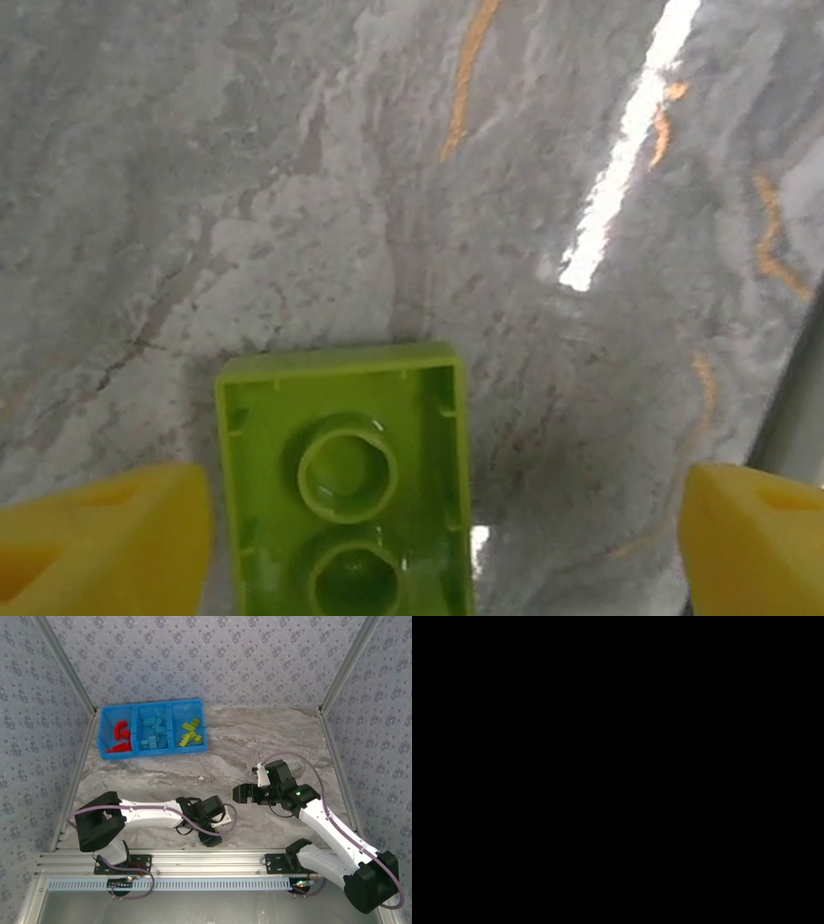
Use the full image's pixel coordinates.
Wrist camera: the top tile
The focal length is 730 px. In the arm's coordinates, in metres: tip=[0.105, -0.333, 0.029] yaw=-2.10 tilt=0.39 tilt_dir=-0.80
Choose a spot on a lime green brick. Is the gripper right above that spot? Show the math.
Lime green brick: at (353, 510)
Spot straight below the gripper: (438, 484)
Error right in the picture ≈ -0.012 m
Error up in the picture ≈ -0.002 m
Picture right, in the arm's axes = (cos(yaw), sin(yaw)) = (cos(-2.10), sin(-2.10)) = (-0.505, -0.863)
Picture up, in the arm's axes = (-sin(yaw), cos(yaw)) = (0.863, -0.505)
Move = error right * picture right + error up * picture up = -0.012 * (-0.505, -0.863) + (-0.002) * (0.863, -0.505) = (0.004, 0.011) m
Target = tip + move = (0.105, -0.333) + (0.004, 0.011) = (0.109, -0.322) m
Length of the move = sqrt(0.004^2 + 0.011^2) = 0.012 m
Lined up (within 0.02 m)? 0.012 < 0.02, so yes
